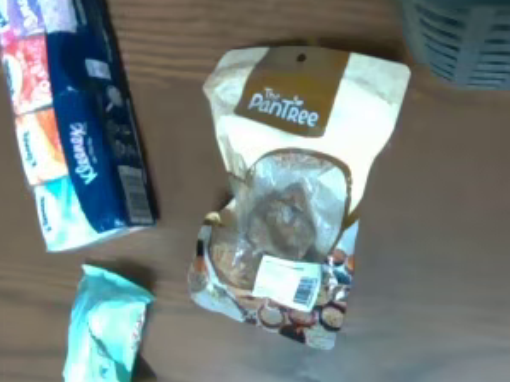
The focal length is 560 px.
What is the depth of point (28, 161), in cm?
42.2
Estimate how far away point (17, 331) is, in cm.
48.8
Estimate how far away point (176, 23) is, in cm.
46.0
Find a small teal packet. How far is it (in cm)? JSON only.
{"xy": [113, 300], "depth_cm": 42.4}
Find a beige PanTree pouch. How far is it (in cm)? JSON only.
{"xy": [306, 99], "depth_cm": 39.0}
